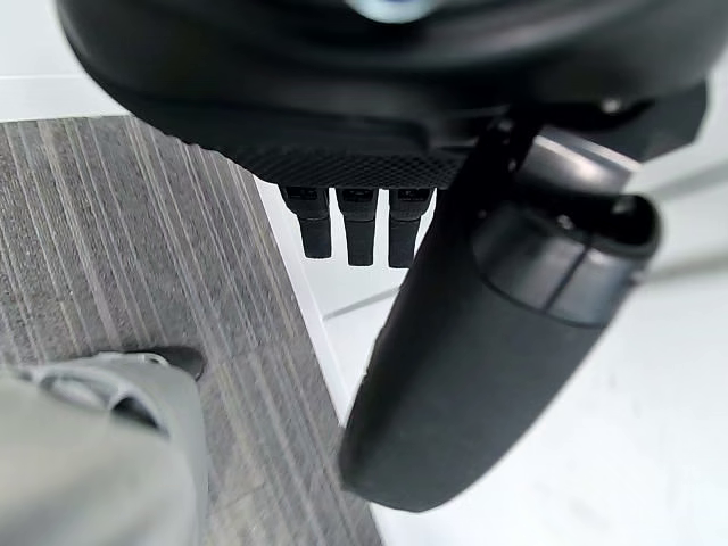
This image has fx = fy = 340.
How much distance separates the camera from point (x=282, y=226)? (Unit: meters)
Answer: 0.580 meters
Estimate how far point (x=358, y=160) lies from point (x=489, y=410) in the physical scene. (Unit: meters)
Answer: 0.058 meters
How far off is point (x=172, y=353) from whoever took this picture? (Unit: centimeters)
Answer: 52.0 centimeters
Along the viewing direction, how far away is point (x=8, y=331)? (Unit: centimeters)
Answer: 44.3 centimeters
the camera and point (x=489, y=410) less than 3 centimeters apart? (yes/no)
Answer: No
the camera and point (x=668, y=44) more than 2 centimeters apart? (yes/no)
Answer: Yes
